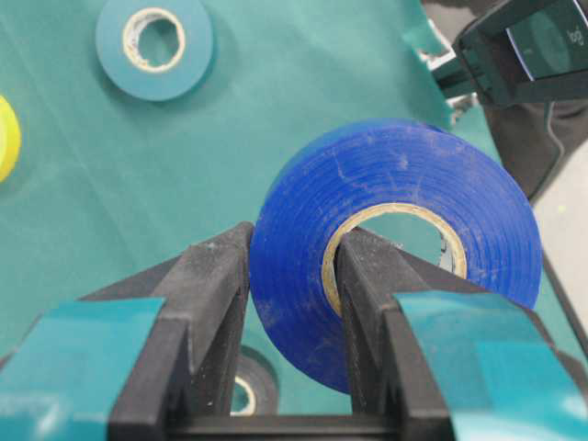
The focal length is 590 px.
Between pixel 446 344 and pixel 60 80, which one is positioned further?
pixel 60 80

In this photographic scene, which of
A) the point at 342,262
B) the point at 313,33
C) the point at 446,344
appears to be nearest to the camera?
the point at 446,344

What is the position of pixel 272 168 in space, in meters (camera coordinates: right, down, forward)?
(-0.013, -0.033, 0.379)

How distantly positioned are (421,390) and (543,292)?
0.347 m

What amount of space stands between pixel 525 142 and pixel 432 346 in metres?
0.333

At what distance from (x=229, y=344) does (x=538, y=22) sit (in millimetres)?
138

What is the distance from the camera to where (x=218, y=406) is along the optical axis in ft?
0.397

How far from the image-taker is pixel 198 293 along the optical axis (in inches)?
3.91

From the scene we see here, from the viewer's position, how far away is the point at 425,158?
132 mm

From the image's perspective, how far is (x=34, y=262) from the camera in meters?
0.394

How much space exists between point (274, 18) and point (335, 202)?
0.264 m

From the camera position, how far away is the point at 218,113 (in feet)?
1.236

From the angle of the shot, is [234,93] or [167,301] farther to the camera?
[234,93]

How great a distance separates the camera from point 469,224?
0.134 meters

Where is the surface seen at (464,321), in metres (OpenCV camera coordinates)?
(0.024, 0.014, 0.082)

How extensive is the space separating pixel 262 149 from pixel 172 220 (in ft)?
0.250

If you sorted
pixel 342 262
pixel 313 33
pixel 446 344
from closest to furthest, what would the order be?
pixel 446 344 < pixel 342 262 < pixel 313 33

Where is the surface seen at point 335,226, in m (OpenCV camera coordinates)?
(0.010, 0.001, 0.137)

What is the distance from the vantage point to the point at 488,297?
94mm

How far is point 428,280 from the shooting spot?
10.8cm

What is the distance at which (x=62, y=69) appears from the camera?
37.8cm

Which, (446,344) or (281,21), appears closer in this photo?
(446,344)

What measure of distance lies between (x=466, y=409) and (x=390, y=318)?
2.2 centimetres
